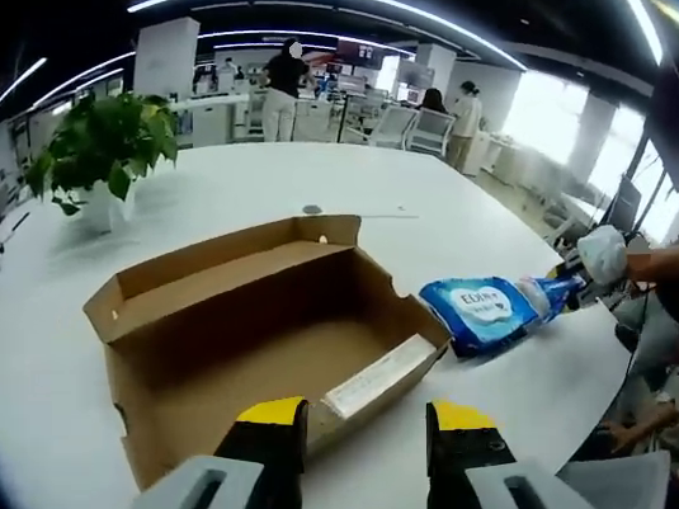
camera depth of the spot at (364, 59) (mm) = 2444
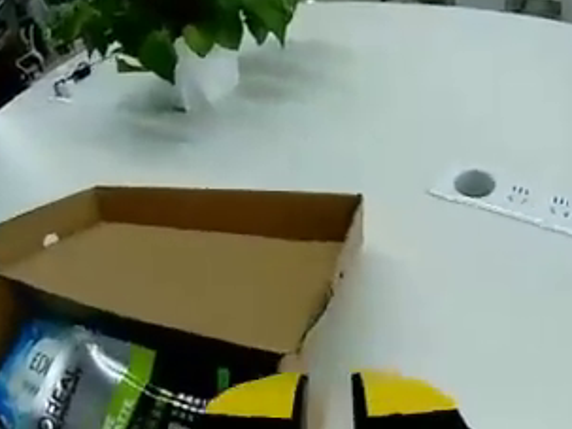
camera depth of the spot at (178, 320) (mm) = 213
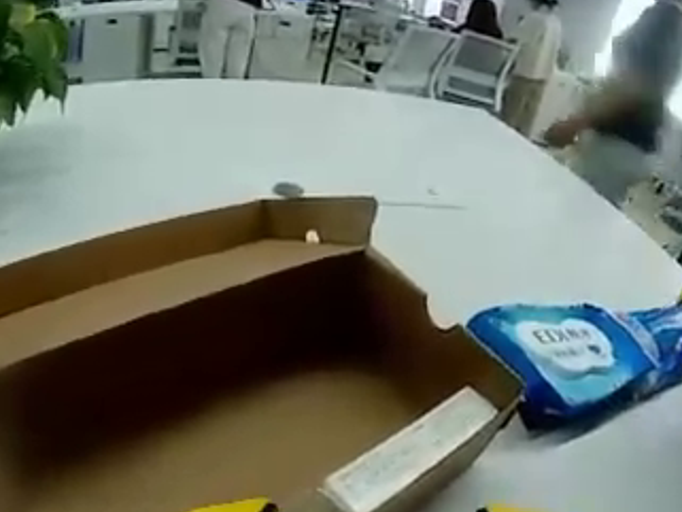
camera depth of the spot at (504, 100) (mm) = 3165
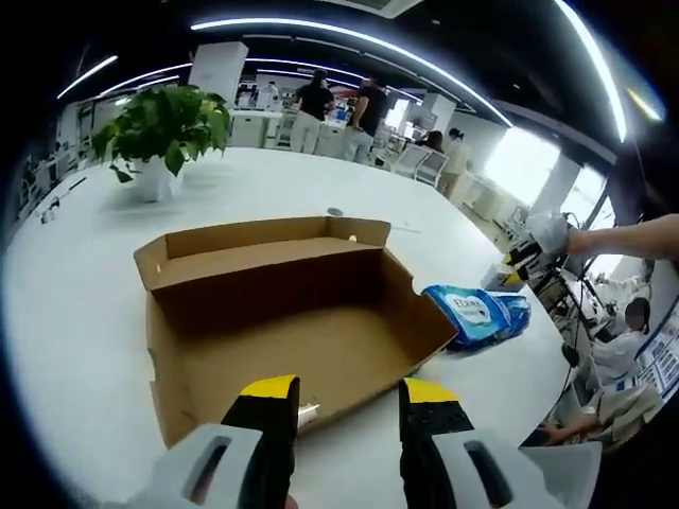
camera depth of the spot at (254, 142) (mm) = 2372
